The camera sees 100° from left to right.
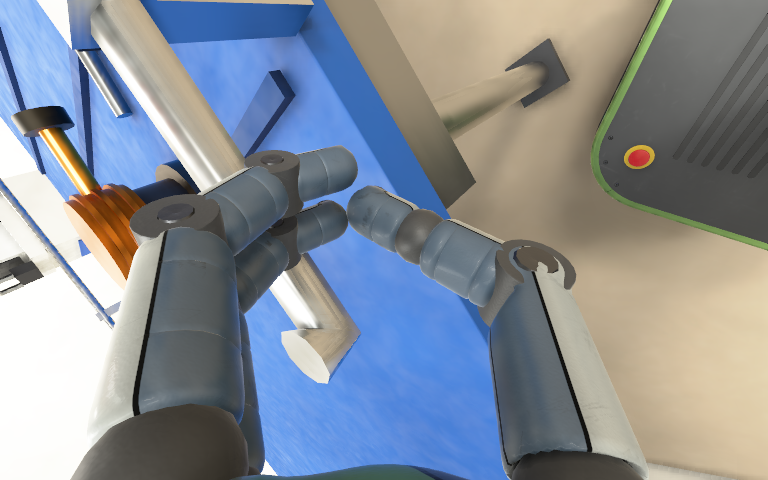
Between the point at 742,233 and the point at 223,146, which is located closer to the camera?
the point at 223,146

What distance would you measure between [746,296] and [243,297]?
49.63 inches

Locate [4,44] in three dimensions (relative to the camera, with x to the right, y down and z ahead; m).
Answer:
(-0.825, -0.425, 0.701)

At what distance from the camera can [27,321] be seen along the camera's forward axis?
3.417m

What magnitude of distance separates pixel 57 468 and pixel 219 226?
513.6 cm

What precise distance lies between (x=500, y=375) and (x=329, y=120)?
0.248m

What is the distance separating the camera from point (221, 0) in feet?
0.583

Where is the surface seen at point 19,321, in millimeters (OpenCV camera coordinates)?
(-3821, 854, 3381)

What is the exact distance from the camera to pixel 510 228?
3.774ft

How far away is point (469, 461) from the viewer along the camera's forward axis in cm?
40.0

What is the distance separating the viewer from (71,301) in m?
3.670

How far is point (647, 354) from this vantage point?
107.9cm

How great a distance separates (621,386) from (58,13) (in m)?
1.600

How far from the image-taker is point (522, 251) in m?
0.085

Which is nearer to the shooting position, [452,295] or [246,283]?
[246,283]

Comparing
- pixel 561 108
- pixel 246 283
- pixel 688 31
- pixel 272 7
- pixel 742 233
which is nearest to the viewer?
pixel 246 283

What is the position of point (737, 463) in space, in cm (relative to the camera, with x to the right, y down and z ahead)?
(118.1, 74.7, 107.8)

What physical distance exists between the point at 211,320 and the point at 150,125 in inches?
21.87

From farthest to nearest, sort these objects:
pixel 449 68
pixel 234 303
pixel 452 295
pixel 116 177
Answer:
pixel 449 68 → pixel 116 177 → pixel 452 295 → pixel 234 303

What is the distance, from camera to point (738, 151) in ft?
1.821

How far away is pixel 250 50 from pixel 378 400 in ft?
1.485

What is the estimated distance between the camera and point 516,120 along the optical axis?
97.2cm

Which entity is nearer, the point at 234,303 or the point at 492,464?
the point at 234,303
